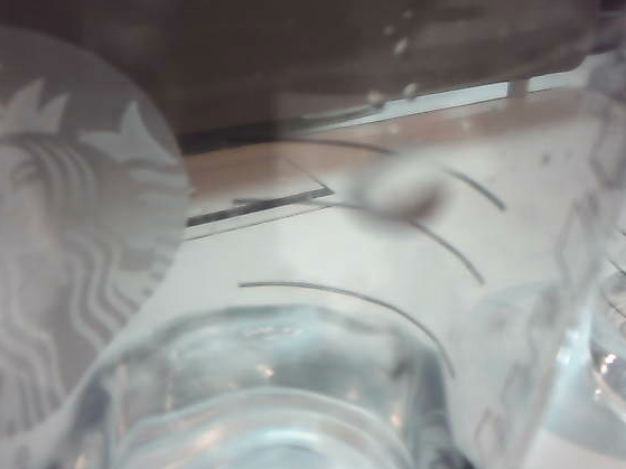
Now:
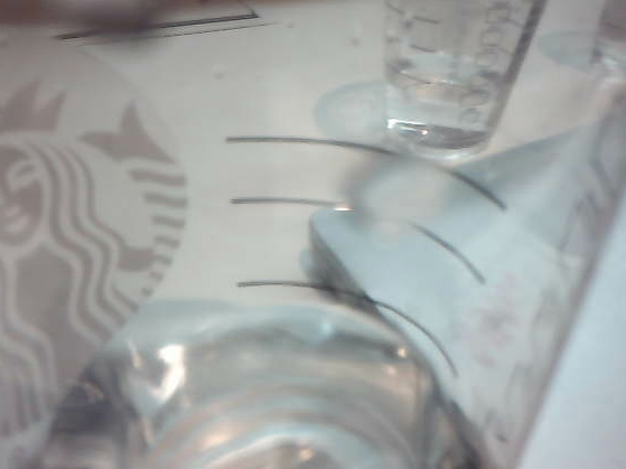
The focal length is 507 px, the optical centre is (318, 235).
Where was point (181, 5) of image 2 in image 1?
[240, 176]
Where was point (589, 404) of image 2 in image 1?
out of view
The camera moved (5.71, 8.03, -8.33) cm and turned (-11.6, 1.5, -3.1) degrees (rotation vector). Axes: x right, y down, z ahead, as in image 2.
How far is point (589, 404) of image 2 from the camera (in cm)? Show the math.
Same point in image 1: out of view, so can't triangulate
Depth: about 12.8 cm
